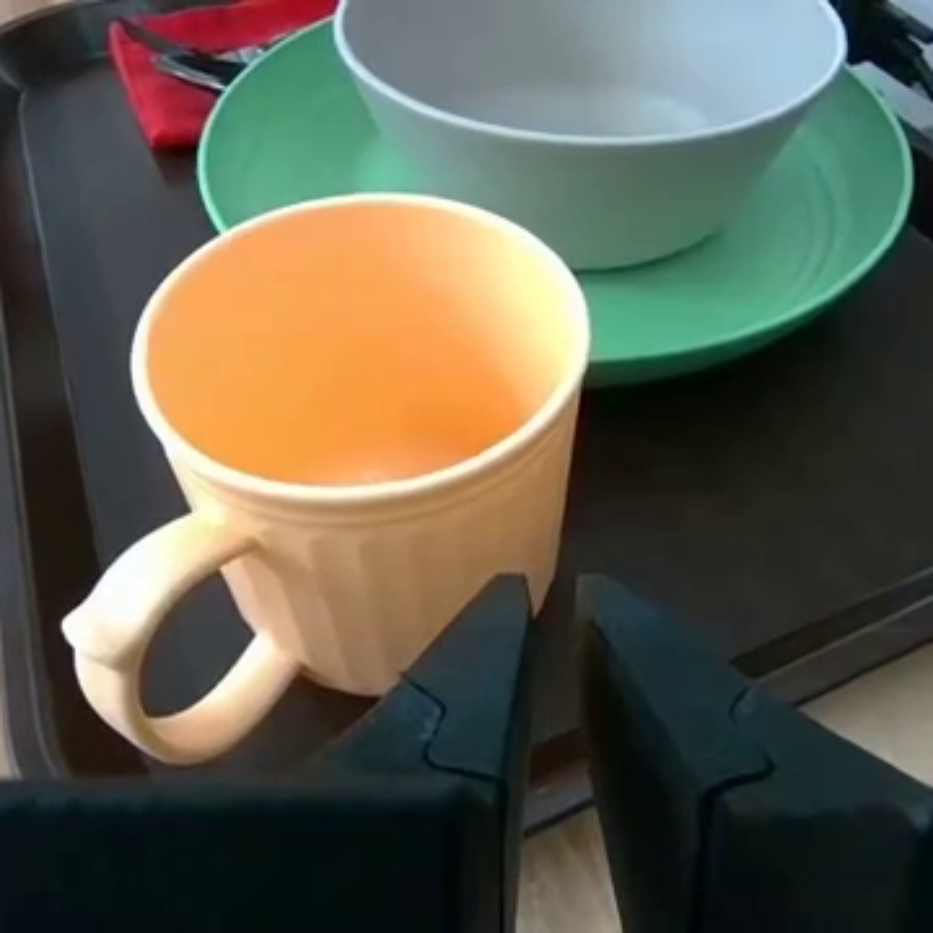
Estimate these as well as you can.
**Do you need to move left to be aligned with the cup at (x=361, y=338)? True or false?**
true

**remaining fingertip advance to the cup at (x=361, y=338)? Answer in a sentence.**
Ignoring sideways offset, the cup at (x=361, y=338) is ahead of the fingertips along the gripper's axis by 0.109 meters.

